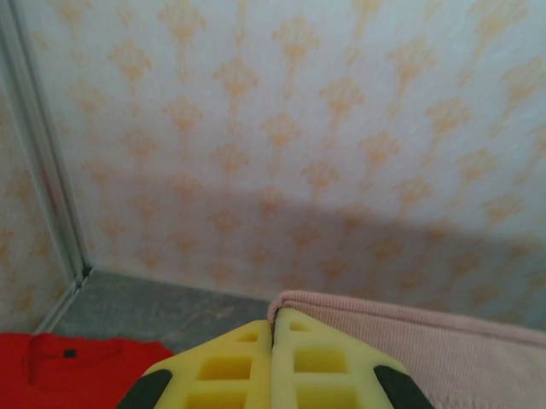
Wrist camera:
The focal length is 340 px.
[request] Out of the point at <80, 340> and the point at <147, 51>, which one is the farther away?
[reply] The point at <80, 340>.
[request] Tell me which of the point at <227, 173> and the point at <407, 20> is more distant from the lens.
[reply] Farther: the point at <227, 173>
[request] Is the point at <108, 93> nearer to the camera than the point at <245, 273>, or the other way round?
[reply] The point at <108, 93> is nearer the lens.
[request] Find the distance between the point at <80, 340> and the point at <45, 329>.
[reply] Around 9.8 centimeters, point to point.
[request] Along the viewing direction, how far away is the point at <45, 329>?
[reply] Roughly 56.5 centimeters from the viewpoint.
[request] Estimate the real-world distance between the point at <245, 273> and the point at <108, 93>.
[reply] I'd say 38.7 centimeters.
